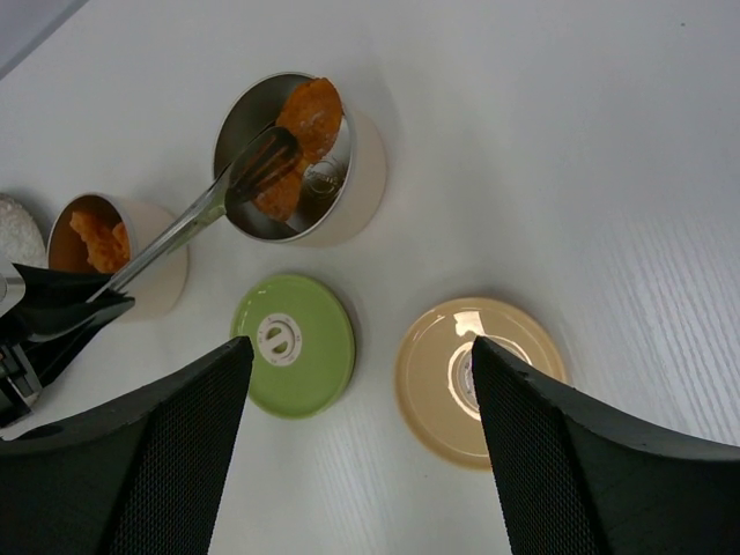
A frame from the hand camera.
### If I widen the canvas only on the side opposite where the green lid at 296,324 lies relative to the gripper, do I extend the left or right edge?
right

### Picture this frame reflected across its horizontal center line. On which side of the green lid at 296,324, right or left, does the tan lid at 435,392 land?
right

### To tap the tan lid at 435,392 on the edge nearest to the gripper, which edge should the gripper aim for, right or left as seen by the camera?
left

